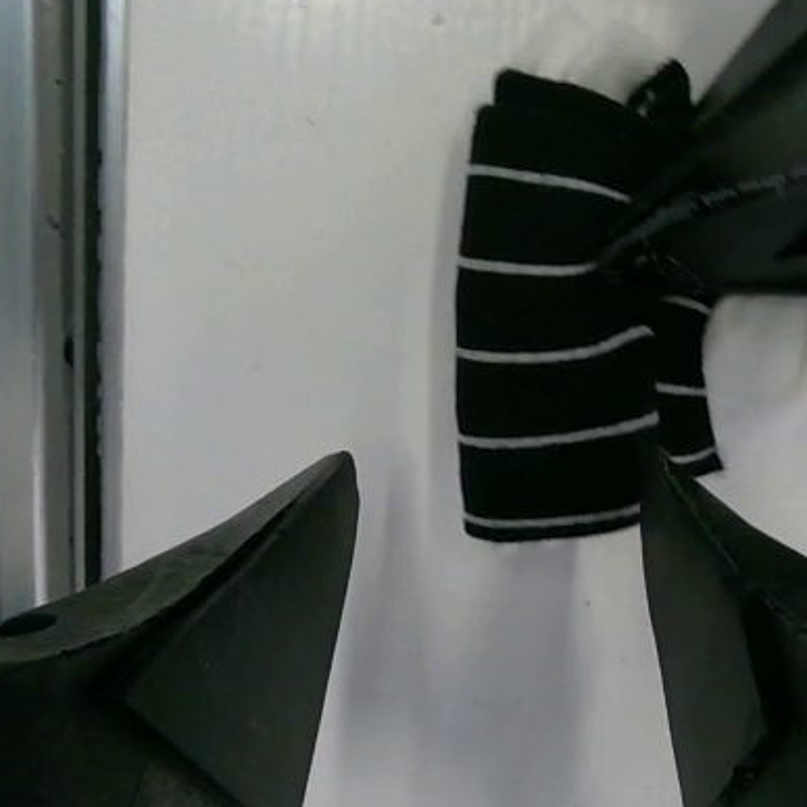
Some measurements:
Along the tool axis, the striped fabric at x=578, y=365 sits beyond the tool tip by 2 centimetres.
To center on the striped fabric, the arm must translate right.
